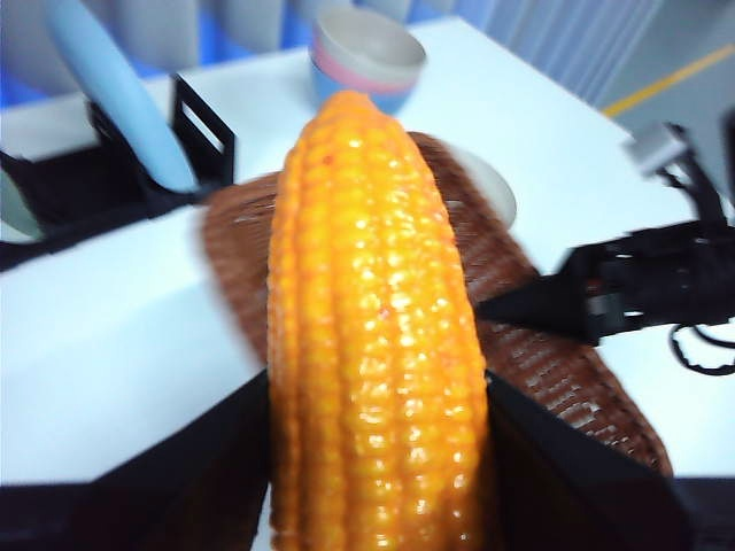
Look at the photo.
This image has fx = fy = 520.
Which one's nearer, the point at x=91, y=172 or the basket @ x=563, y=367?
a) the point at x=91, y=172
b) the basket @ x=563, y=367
b) the basket @ x=563, y=367
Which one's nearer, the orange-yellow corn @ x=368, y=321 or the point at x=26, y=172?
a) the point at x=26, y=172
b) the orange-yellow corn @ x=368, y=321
b) the orange-yellow corn @ x=368, y=321
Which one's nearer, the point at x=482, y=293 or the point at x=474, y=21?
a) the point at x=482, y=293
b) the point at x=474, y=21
a) the point at x=482, y=293
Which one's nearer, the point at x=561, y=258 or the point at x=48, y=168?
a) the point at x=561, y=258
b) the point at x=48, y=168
b) the point at x=48, y=168
